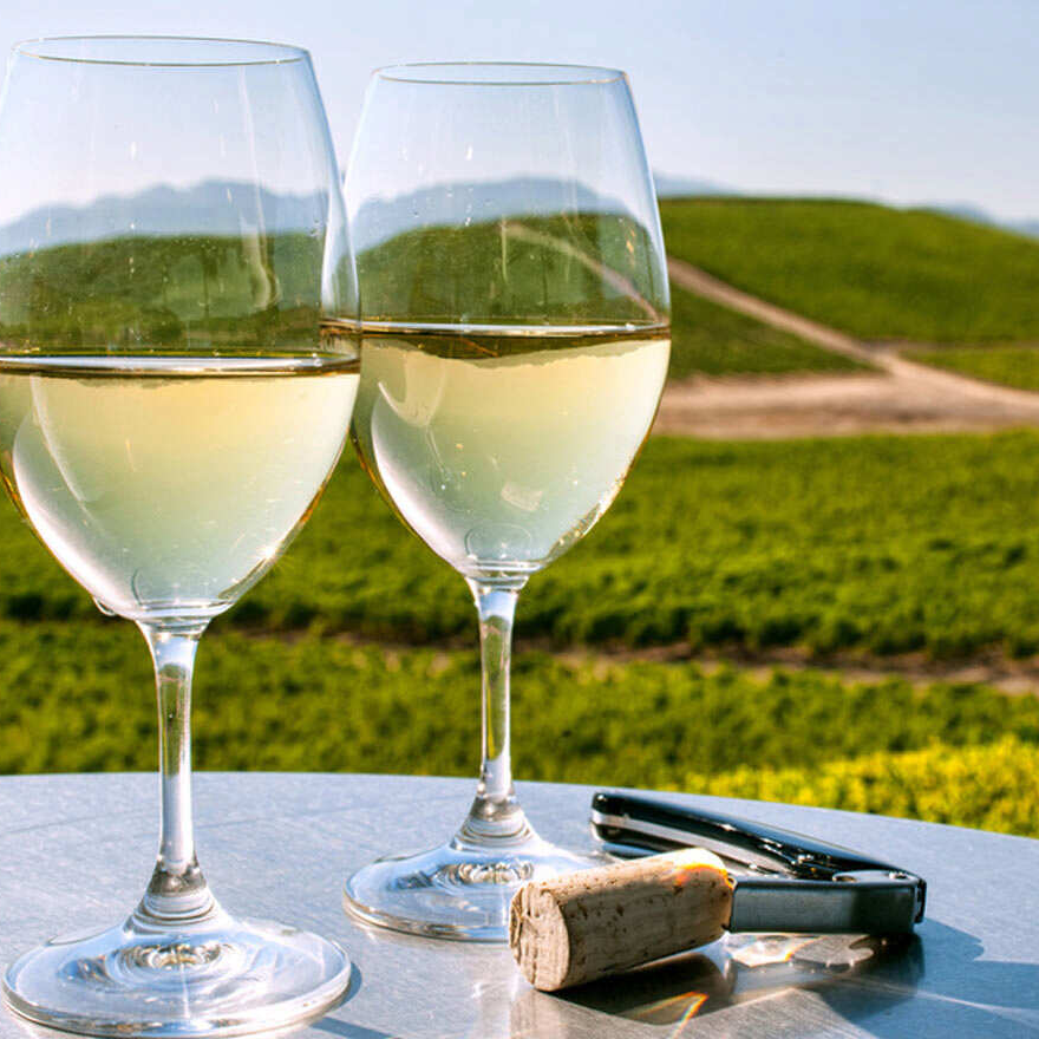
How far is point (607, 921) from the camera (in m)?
0.752
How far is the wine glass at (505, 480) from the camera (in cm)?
80.5
